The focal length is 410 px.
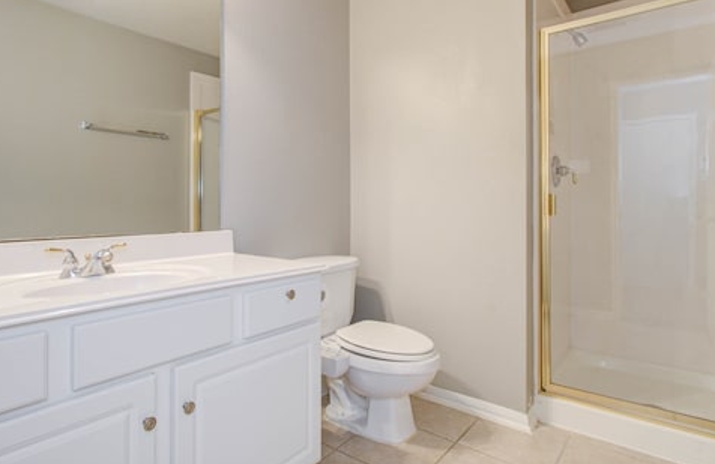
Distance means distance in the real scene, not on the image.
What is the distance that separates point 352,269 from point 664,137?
1.81 meters

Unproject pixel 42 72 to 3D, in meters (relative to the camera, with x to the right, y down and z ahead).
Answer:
(-0.97, -0.49, 1.14)

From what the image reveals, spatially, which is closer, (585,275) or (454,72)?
(454,72)

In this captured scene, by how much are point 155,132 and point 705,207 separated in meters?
2.64

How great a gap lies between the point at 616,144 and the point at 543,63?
801 millimetres

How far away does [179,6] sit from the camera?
1481 millimetres

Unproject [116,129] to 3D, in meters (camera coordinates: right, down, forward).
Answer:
(-0.85, -0.36, 1.34)

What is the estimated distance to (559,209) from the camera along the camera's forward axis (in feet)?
7.17

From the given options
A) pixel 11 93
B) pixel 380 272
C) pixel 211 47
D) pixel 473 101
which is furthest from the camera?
pixel 380 272

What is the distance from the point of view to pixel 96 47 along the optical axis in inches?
49.9

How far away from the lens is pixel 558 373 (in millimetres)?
2103

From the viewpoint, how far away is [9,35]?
41.9 inches

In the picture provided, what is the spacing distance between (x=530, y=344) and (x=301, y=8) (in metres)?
1.99

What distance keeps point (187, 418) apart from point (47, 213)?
75cm

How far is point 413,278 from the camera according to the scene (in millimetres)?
2234

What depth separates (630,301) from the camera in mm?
2445

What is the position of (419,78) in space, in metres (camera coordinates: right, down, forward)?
(0.32, -0.82, 2.13)

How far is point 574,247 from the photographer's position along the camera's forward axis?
7.91ft

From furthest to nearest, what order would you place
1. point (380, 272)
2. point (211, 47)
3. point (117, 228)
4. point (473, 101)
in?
point (380, 272) > point (473, 101) > point (211, 47) > point (117, 228)

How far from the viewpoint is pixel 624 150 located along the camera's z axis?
2.42 meters

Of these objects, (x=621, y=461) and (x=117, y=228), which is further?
(x=621, y=461)

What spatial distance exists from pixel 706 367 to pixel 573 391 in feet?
2.34

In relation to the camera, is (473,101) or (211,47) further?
(473,101)
